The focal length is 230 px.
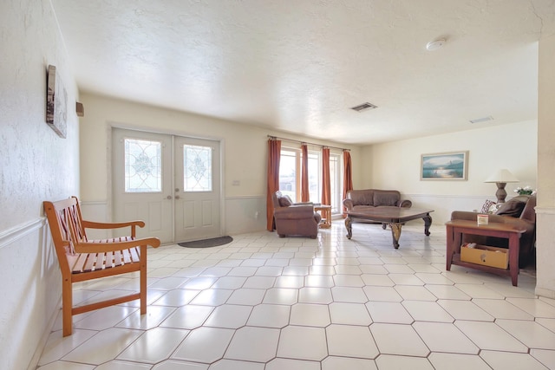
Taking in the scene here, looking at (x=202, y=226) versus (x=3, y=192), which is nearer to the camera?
(x=3, y=192)

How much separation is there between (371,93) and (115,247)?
129 inches

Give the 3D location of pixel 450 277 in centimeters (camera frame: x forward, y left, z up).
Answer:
(236, -180, -97)

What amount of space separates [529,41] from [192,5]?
280 centimetres

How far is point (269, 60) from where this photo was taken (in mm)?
2262

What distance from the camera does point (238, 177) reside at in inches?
178

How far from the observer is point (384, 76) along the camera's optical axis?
2586 mm

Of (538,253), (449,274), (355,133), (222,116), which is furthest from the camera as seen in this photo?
(355,133)

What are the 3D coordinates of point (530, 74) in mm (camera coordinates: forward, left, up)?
(2543, -2841, 1238)

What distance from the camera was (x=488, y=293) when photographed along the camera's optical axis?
79.2 inches

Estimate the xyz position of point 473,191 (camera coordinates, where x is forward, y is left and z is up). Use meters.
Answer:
(5.07, -4.38, -0.14)

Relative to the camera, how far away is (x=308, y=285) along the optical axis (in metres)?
2.17

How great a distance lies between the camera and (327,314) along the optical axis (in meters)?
1.68

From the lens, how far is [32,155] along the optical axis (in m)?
1.28

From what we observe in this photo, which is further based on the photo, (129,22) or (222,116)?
(222,116)

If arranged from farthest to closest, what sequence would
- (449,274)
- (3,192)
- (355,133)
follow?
1. (355,133)
2. (449,274)
3. (3,192)

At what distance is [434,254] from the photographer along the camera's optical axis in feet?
10.4

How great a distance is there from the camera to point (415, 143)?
5.92 meters

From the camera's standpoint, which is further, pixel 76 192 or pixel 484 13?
pixel 76 192

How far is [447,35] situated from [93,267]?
3267 mm

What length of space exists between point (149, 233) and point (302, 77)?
327 cm

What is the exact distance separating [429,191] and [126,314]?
21.2ft

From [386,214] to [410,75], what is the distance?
215cm
